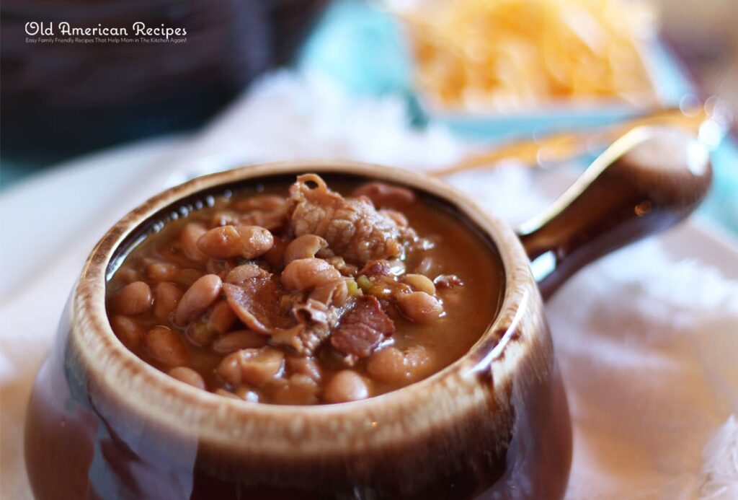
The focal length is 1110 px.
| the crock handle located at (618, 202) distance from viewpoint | 294mm |
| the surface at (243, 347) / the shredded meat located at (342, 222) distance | 42mm |
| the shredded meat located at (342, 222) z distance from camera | 259mm |
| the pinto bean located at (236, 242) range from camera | 252mm |
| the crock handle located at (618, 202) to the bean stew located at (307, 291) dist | 97mm |
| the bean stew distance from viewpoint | 244mm |
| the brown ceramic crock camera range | 215mm |
